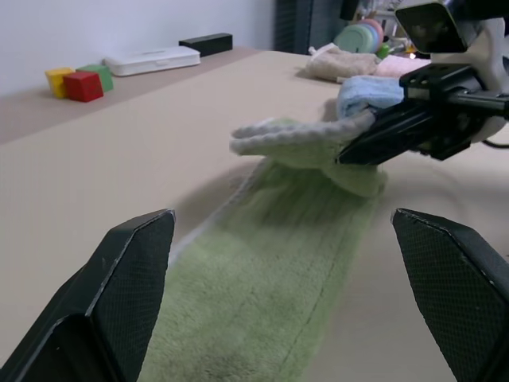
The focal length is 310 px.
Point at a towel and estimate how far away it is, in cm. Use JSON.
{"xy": [255, 278], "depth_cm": 20.6}
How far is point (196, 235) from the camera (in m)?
0.243
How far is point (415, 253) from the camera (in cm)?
8.9
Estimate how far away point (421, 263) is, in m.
0.086
